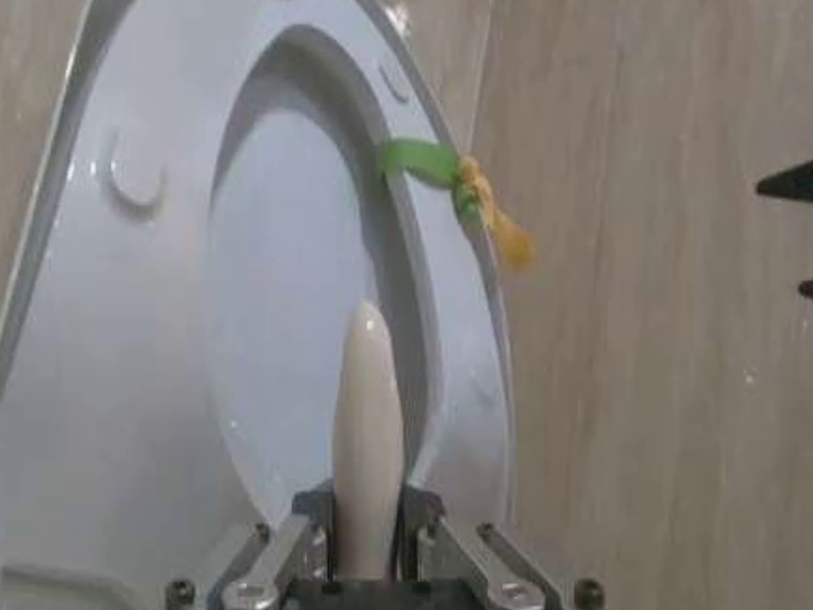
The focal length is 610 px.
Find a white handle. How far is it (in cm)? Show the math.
Position in the image: (369, 426)
Edge pixels: (334, 440), (403, 440)
Size in the image = 403 - 334 = 69 px
Actual size ~ 2.1 cm
Distance = focal length * actual size / size in the image = 610 * 2.1 / 69 = 18.6 cm
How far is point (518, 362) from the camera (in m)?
0.896
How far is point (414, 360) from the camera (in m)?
0.514
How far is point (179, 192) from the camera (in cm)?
35.1
